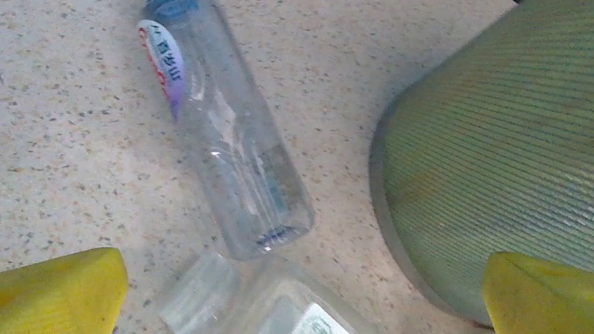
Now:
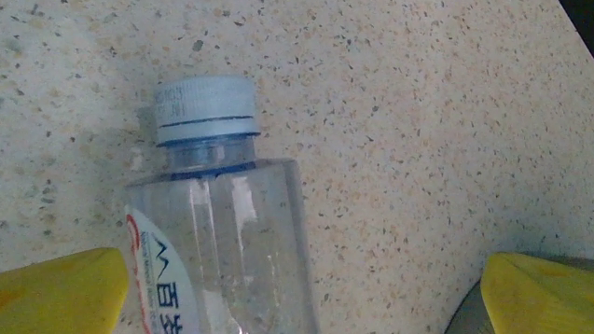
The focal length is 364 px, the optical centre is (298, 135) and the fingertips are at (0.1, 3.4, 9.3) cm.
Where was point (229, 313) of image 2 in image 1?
[199, 54]
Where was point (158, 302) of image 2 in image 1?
[160, 52]
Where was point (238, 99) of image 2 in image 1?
out of view
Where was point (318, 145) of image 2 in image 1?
[246, 23]
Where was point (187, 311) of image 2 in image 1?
[174, 50]
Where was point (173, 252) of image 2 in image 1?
[162, 27]
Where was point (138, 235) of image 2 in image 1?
[145, 30]
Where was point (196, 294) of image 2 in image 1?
[177, 42]
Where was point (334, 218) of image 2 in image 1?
[269, 62]
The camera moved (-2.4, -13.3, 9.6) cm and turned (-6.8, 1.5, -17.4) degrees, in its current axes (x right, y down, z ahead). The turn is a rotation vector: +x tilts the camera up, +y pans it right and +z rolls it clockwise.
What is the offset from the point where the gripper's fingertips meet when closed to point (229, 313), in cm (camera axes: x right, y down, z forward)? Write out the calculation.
Same point in image 1: (199, 54)
Lens distortion: small
With the camera's turn undone = (199, 54) rotated by (6.8, -1.5, 17.4) degrees = (222, -22)
Shift in y = -22 - 313 = -335 px
Pixels from centre = -22 - 135 = -157 px
Depth = (focal length × move down - pixels from centre × move ahead) / shift = (364 × (-13.3) - (-157) × 9.6) / (-335) = (-4841.2 - (-1507.2)) / (-335) = -3334 / (-335) = 10.0 cm
Right of the camera = (x - centre x) × depth / focal length = (229 - 298) × 10.0 / 364 = -1.9 cm
Down from the camera = (y - centre y) × depth / focal length = (313 - 135) × 10.0 / 364 = 4.9 cm
Offset = (right, down, depth) - fingertips = (-1.9, 4.9, 10.0) - (0.1, 3.4, 9.3) = (-2.0, 1.5, 0.7) cm
If I closed now, would that point be between the fingertips? maybe
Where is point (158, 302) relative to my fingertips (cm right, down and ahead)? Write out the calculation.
Same point in image 1: (160, 52)
Lens distortion: small
With the camera's turn undone = (160, 52) rotated by (6.8, -1.5, 17.4) degrees = (183, -37)
Shift in y = -37 - 302 = -339 px
Pixels from centre = -37 - 135 = -172 px
Depth = (focal length × move down - pixels from centre × move ahead) / shift = (364 × (-13.3) - (-172) × 9.6) / (-339) = (-4841.2 - (-1651.2)) / (-339) = -3190 / (-339) = 9.4 cm
Right of the camera = (x - centre x) × depth / focal length = (158 - 298) × 9.4 / 364 = -3.6 cm
Down from the camera = (y - centre y) × depth / focal length = (302 - 135) × 9.4 / 364 = 4.3 cm
Offset = (right, down, depth) - fingertips = (-3.6, 4.3, 9.4) - (0.1, 3.4, 9.3) = (-3.7, 0.9, 0.1) cm
If I closed now, would that point be between the fingertips? maybe
